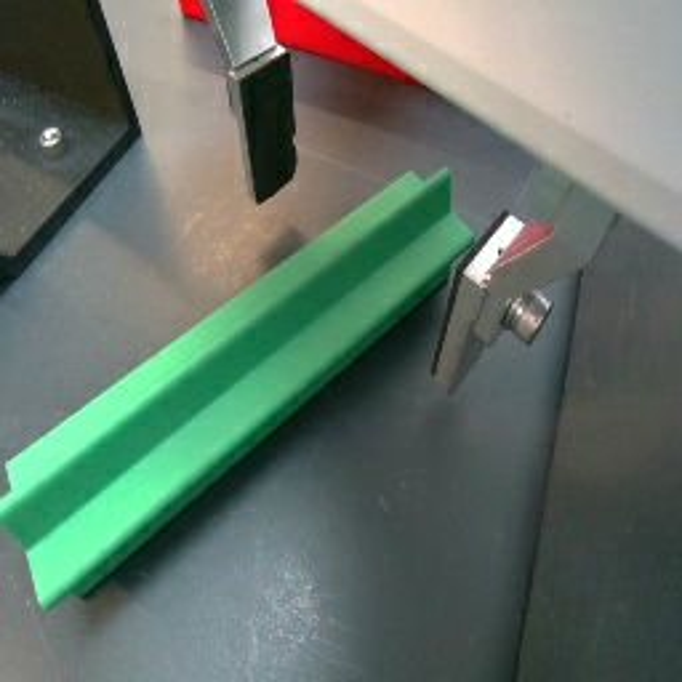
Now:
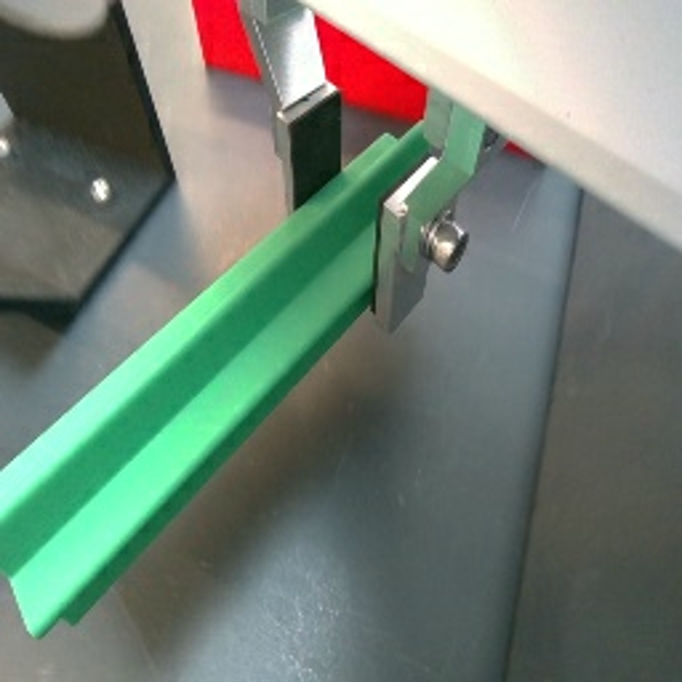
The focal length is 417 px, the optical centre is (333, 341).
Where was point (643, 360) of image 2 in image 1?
[679, 344]
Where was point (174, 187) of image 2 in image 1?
[138, 142]
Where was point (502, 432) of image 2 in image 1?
[504, 427]
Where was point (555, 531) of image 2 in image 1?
[569, 548]
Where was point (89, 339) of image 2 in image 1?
[26, 304]
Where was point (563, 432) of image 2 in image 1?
[578, 429]
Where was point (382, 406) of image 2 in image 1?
[364, 392]
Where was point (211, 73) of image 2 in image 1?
[188, 23]
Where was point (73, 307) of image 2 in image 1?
[9, 267]
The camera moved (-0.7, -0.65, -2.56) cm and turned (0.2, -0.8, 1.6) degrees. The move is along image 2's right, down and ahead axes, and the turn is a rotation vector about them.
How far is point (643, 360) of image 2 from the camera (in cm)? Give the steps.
In image 1: (679, 344)
Lens distortion: small
Without the rotation = (679, 344) rotated by (-0.2, 0.8, -1.6) degrees = (689, 336)
Shift in x = 689 − 643 = 46 px
Pixels from centre = 689 − 333 = 356 px
Depth = (focal length × move right − pixels from centre × move ahead) / shift = (417 × (-0.7) − 356 × (-2.56)) / 46 = (-291.9 − (-911.36)) / 46 = 619.46 / 46 = 13.5 cm
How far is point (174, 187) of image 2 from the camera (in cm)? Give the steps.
In image 1: (138, 142)
Lens distortion: small, but non-square pixels can throw off triangulation
Estimated depth ≈ 23.2 cm
